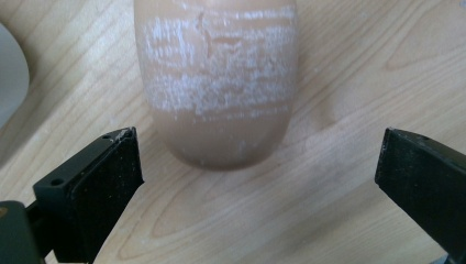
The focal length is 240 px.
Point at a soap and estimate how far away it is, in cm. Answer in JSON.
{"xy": [218, 45], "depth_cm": 7.6}
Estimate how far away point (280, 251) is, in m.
0.143
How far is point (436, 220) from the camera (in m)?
0.070
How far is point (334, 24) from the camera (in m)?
0.099
